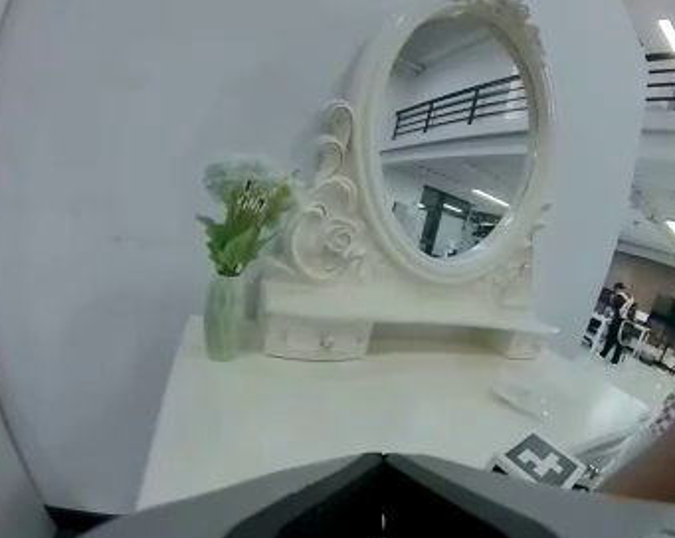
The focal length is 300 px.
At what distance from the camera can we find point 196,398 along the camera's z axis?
328 mm

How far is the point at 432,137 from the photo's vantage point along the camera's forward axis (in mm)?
620

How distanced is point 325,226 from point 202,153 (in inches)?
9.81

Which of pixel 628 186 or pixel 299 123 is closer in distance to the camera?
pixel 299 123

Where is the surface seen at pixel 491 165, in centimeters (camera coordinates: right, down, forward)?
(38.7, -27.8, 69.3)

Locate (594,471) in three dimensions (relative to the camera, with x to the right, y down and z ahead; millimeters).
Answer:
(499, 393, 372)

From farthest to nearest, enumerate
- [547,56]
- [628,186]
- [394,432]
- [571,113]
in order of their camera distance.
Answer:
[628,186] > [571,113] > [547,56] > [394,432]

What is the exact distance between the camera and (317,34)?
19.35 inches

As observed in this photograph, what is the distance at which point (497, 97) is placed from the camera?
0.645 metres

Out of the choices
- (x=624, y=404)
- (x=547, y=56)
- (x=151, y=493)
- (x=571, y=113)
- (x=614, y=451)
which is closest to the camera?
(x=151, y=493)

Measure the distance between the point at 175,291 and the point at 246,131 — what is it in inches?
12.27

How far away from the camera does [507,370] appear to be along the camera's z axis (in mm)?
557

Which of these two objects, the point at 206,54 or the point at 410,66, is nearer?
the point at 206,54

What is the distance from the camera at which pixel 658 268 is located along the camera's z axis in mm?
3612

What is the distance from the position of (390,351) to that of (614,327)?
5.769m

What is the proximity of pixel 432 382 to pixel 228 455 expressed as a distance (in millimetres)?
342

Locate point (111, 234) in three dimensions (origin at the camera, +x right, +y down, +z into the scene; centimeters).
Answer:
(-39.9, -6.9, 48.1)

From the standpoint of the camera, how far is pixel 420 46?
1.770 ft

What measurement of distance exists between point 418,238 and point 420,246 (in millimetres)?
18

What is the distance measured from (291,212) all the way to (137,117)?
31.6 centimetres

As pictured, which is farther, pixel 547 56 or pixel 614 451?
pixel 547 56

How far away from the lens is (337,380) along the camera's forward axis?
426 millimetres

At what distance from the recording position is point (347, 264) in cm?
56.9
